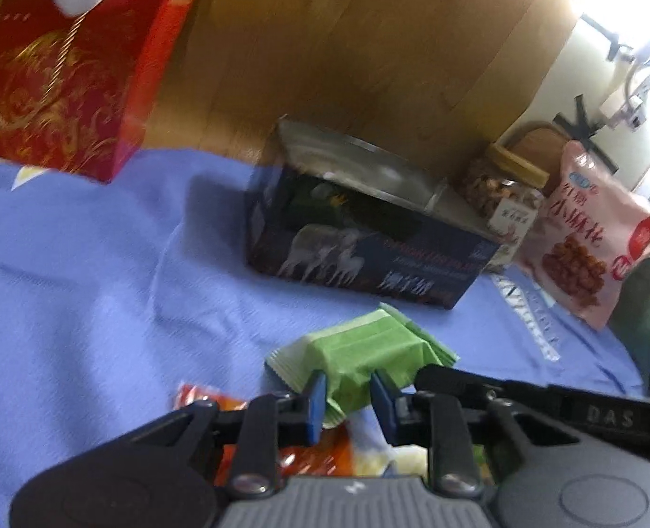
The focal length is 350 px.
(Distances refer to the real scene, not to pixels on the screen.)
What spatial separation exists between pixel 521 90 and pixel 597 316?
0.37 meters

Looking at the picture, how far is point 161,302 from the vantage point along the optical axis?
18.3 cm

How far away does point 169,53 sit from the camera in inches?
10.43

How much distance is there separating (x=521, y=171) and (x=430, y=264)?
0.677 feet

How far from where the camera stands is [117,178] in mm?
249

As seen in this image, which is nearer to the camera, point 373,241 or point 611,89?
point 373,241

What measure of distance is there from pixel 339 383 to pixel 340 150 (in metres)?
0.23

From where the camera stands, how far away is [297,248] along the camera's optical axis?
0.768ft

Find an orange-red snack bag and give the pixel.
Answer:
(299, 453)

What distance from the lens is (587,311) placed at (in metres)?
0.44

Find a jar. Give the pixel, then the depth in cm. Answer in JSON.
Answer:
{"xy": [501, 193], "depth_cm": 36.9}

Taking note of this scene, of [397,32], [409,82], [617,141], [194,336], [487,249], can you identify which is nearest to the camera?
[194,336]

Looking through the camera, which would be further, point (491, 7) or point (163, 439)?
point (491, 7)

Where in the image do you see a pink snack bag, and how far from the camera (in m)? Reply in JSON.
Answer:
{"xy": [590, 245], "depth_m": 0.406}

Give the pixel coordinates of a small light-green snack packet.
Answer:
(369,349)

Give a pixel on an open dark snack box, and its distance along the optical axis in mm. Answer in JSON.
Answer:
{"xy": [369, 236], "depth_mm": 240}

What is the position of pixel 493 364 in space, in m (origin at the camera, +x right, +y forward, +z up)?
(0.146, 0.271, -0.085)

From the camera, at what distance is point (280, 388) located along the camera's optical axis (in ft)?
0.58

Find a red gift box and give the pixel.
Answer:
[61, 74]

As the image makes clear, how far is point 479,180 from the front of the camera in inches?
15.60

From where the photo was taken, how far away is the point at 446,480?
5.6cm

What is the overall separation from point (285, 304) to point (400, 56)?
0.29 m

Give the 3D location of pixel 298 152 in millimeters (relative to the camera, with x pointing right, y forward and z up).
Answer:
(-19, 226, 74)
